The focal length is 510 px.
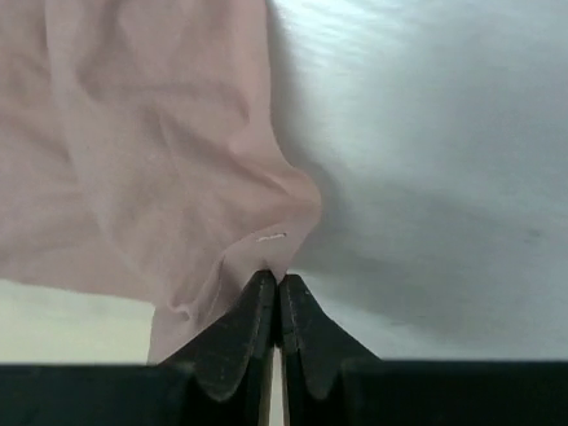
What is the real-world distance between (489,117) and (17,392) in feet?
0.485

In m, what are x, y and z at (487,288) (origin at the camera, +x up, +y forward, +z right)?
(-0.024, 0.165, 0.065)

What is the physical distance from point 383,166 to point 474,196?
2.9cm

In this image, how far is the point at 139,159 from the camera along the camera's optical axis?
0.173 metres

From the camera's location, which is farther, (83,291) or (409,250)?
(83,291)

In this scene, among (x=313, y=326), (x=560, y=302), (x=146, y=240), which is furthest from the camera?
(x=146, y=240)

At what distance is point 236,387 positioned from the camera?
67 millimetres

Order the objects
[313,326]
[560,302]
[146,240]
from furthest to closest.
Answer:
1. [146,240]
2. [560,302]
3. [313,326]

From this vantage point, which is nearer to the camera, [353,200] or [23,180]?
[353,200]

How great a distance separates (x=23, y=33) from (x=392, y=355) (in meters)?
0.171

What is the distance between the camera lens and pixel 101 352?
0.681 feet

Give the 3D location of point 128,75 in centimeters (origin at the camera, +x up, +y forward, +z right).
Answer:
(4.5, 16.7, -5.1)

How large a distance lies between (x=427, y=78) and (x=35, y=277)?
0.166m

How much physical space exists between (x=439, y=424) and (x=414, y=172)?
135 millimetres

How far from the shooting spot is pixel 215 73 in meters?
0.160

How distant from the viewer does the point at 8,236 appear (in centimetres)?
20.0

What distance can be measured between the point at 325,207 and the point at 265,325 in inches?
2.76

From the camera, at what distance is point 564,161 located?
0.149 meters

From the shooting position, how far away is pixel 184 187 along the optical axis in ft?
0.564

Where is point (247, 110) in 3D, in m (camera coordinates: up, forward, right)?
(0.032, 0.159, -0.011)

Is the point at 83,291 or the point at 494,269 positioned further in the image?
the point at 83,291

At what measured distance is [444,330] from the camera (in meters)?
0.172

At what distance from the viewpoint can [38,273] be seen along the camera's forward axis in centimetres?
20.3
